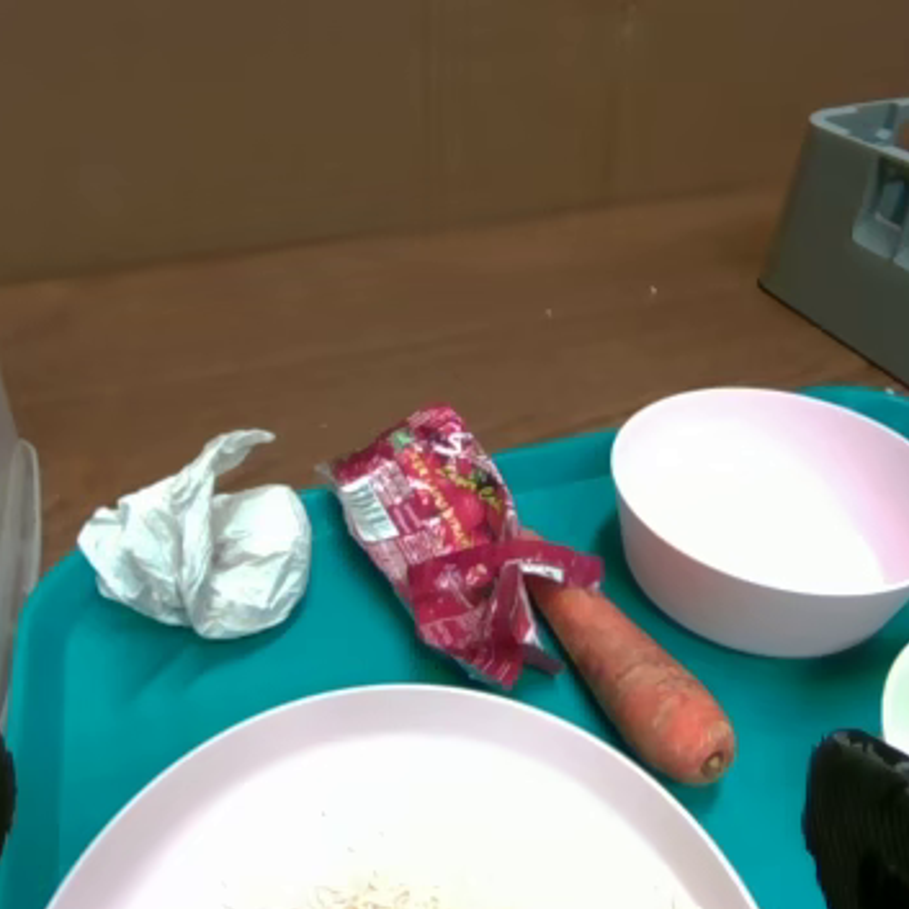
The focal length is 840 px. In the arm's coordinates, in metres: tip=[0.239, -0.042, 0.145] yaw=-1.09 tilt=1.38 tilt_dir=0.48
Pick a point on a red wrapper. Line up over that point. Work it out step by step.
Red wrapper: pixel (423, 493)
Going straight down, the gripper lands: below the picture
Offset right in the picture: about 0.003 m
Offset up in the picture: about 0.204 m
Picture right, in the arm's axes = (cos(yaw), sin(yaw)) = (cos(-1.09), sin(-1.09)) = (0.462, -0.887)
Picture up, in the arm's axes = (-sin(yaw), cos(yaw)) = (0.887, 0.462)
Move = offset right * picture right + offset up * picture up = 0.003 * (0.462, -0.887) + 0.204 * (0.887, 0.462) = (0.182, 0.092) m
New position = tip + move = (0.239, -0.042) + (0.182, 0.092) = (0.421, 0.050) m
Distance to move = sqrt(0.182^2 + 0.092^2) = 0.204 m
Already lined up (within 0.02 m)? 0.204 >= 0.02, so no
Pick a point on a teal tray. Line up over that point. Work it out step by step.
Teal tray: pixel (132, 691)
Going straight down, the gripper lands: below the picture
Offset right in the picture: about -0.100 m
Offset up in the picture: about 0.130 m
Picture right, in the arm's axes = (cos(yaw), sin(yaw)) = (cos(-1.09), sin(-1.09)) = (0.462, -0.887)
Picture up, in the arm's axes = (-sin(yaw), cos(yaw)) = (0.887, 0.462)
Move = offset right * picture right + offset up * picture up = -0.100 * (0.462, -0.887) + 0.130 * (0.887, 0.462) = (0.069, 0.149) m
New position = tip + move = (0.239, -0.042) + (0.069, 0.149) = (0.308, 0.107) m
Distance to move = sqrt(0.069^2 + 0.149^2) = 0.164 m
Already lined up (within 0.02 m)? 0.164 >= 0.02, so no
